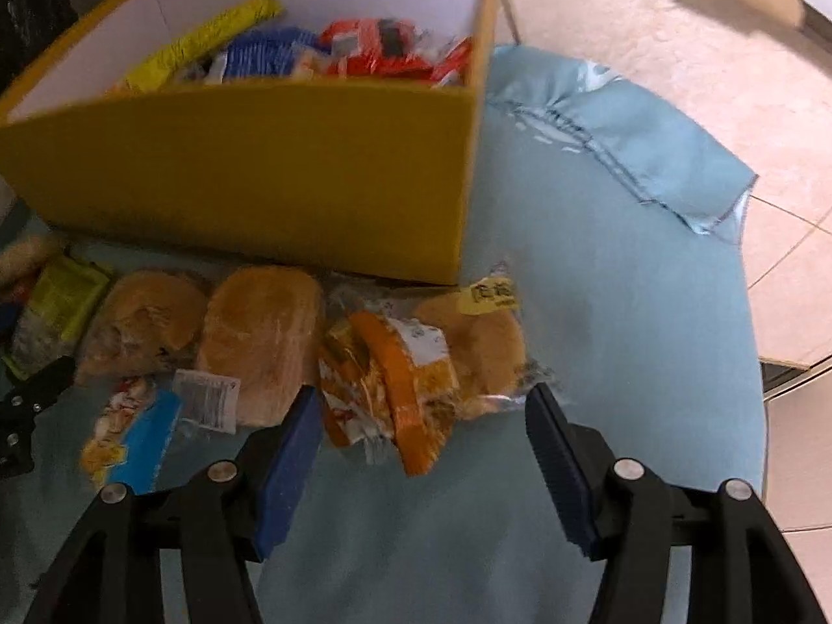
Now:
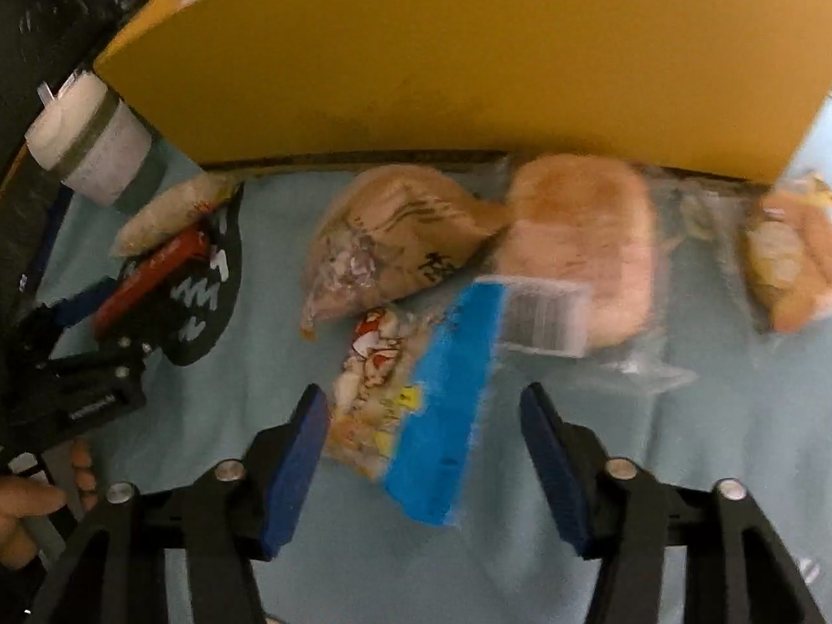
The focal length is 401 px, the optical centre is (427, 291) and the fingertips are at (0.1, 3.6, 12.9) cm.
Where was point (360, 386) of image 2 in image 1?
[108, 430]
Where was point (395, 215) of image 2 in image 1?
[135, 315]
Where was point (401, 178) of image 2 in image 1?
[141, 288]
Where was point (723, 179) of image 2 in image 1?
[394, 280]
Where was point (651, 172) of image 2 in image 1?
[328, 274]
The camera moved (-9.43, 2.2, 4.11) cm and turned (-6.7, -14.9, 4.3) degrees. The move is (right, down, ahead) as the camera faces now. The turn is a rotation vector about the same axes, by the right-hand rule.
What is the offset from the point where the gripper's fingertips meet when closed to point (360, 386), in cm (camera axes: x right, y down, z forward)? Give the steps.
Same point in image 1: (108, 430)
Lens distortion: too large to triangulate
Depth by eye ≈ 14.0 cm
Right of the camera = (x − centre x) × depth / focal length = (360 − 427) × 14.0 / 401 = -2.3 cm
Down from the camera = (y − centre y) × depth / focal length = (386 − 291) × 14.0 / 401 = 3.3 cm
From the fingertips = (right, down, depth) − fingertips = (-2.3, 3.3, 14.0) − (0.1, 3.6, 12.9) = (-2.4, -0.3, 1.1) cm
Would closing now pinch that exact spot? maybe
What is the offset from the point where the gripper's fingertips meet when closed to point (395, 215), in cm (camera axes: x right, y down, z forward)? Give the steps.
Same point in image 1: (135, 315)
Lens distortion: too large to triangulate
Depth by eye ≈ 13.8 cm
Right of the camera = (x − centre x) × depth / focal length = (395 − 427) × 13.8 / 401 = -1.1 cm
Down from the camera = (y − centre y) × depth / focal length = (215 − 291) × 13.8 / 401 = -2.6 cm
From the fingertips = (right, down, depth) − fingertips = (-1.1, -2.6, 13.8) − (0.1, 3.6, 12.9) = (-1.2, -6.2, 0.9) cm
Would closing now pinch that exact spot? no
